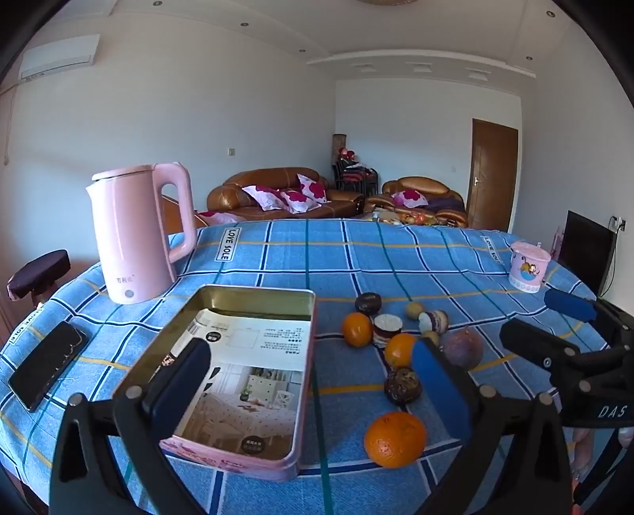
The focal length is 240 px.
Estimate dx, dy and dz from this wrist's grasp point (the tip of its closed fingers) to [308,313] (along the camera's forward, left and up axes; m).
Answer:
(0.162, 0.002, -0.017)

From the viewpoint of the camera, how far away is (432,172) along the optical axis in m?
3.58

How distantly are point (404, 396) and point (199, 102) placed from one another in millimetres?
2878

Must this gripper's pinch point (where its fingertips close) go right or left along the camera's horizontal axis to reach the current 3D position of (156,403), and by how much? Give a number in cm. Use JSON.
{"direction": "left", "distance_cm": 5.0}

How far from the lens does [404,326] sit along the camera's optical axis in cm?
29.1

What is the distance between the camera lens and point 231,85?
84.18 inches

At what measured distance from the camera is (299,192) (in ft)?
9.97

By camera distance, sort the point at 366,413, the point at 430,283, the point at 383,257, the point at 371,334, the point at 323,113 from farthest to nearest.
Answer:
the point at 323,113 > the point at 383,257 > the point at 430,283 > the point at 371,334 > the point at 366,413

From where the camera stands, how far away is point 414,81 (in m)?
3.06

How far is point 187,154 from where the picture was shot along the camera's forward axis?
205.2 centimetres

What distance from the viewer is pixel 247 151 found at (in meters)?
2.69

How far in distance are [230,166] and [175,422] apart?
2.94 metres

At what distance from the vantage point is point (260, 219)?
2020 mm

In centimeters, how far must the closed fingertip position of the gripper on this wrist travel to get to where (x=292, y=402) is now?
10.4

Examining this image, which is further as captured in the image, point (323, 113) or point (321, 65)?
point (323, 113)

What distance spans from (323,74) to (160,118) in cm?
324.2

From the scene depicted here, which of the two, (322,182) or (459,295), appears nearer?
(459,295)

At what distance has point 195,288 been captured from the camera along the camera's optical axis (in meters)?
0.37

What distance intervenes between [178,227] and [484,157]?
14.651 ft

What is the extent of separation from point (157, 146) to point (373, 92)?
12.595 feet

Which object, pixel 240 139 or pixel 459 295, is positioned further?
pixel 240 139

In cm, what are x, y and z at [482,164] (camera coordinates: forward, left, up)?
(307.8, -294.6, 181.5)

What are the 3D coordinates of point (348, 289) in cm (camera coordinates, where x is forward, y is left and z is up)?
(37.3, -6.0, -2.9)

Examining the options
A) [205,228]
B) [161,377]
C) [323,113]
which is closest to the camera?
[161,377]

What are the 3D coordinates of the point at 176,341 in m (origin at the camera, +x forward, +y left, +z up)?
(0.232, 0.149, -0.079)

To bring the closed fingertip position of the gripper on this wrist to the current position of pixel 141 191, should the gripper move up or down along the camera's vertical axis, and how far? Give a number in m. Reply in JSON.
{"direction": "up", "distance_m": 0.154}

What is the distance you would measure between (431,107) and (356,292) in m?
4.50
